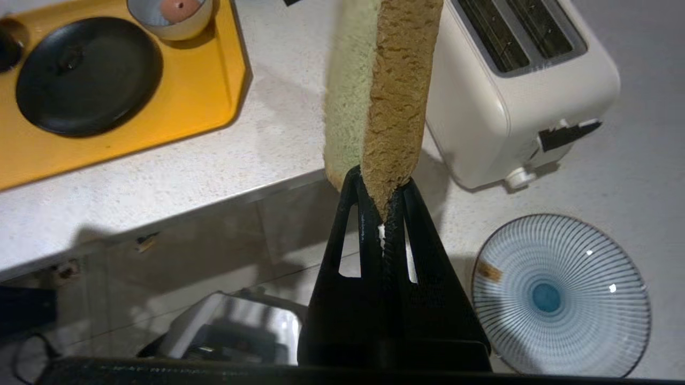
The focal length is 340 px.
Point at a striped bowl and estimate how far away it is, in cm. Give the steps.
Pixel: (560, 290)
Edges: (472, 291), (647, 297)
Apparent size = √((647 − 472)² + (297 − 291)²) = 175 px
Actual size ≈ 18.2 cm
Depth = focal length × actual size ÷ apparent size = 340 × 18.2 ÷ 175 = 35.4 cm
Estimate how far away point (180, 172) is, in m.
0.47
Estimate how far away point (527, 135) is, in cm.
30.6
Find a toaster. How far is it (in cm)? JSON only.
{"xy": [526, 82], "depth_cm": 29.4}
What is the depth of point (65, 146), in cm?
49.1
